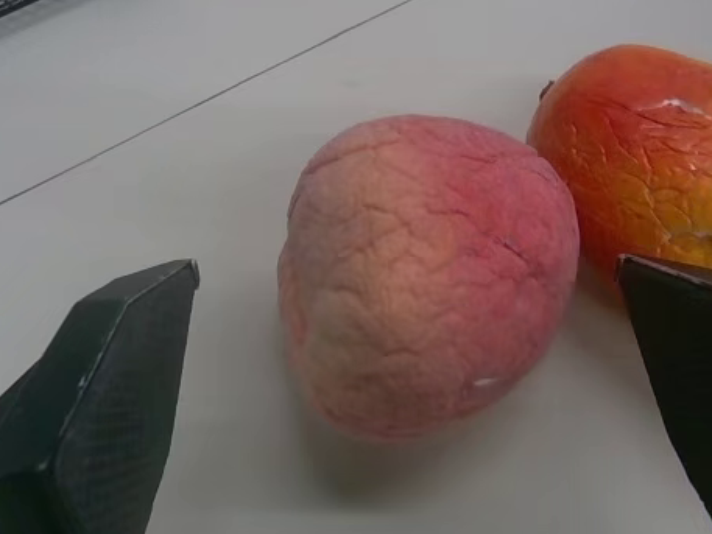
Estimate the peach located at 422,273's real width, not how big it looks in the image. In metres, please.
0.050 metres
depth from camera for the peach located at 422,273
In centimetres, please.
9.2 centimetres
